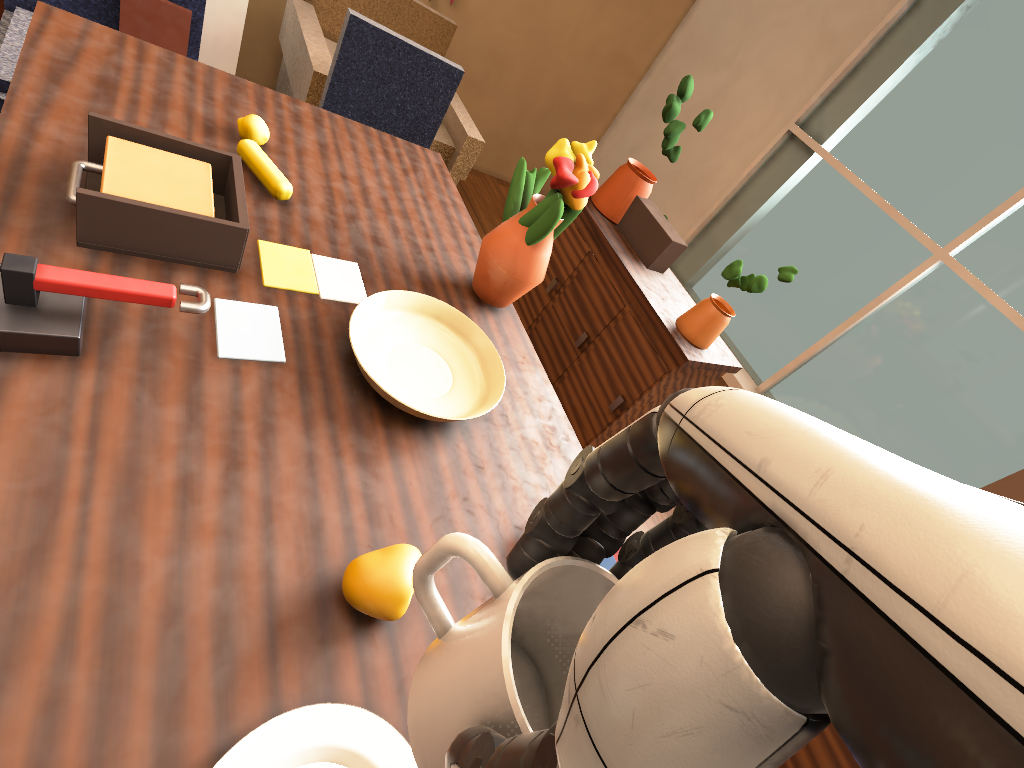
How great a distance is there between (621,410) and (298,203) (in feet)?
4.67

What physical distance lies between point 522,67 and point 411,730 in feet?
12.38

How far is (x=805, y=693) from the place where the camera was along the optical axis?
83 mm

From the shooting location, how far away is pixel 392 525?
2.497 ft

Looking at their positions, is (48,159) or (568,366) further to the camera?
(568,366)

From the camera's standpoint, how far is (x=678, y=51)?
3.41 meters

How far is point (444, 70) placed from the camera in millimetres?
2045

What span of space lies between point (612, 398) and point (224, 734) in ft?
5.83

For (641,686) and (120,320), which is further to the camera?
(120,320)

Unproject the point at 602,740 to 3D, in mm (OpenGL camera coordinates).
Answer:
(18, -71, -100)

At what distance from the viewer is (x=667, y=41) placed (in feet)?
11.42

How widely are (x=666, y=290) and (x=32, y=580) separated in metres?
2.10

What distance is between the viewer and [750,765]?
0.292 ft

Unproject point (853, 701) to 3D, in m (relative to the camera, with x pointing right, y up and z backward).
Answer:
(0.049, -0.046, -0.072)

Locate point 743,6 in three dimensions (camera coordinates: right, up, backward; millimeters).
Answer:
(1407, 2294, -3058)

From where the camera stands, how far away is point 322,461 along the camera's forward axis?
766 mm

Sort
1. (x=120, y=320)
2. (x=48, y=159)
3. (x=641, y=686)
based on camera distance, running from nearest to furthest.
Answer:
(x=641, y=686)
(x=120, y=320)
(x=48, y=159)

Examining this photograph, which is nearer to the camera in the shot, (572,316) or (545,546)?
(545,546)

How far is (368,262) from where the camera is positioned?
1130 millimetres

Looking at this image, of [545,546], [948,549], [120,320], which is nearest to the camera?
[948,549]

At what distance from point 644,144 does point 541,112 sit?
2.524ft

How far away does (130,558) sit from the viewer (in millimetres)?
567

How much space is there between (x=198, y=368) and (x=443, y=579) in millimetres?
484
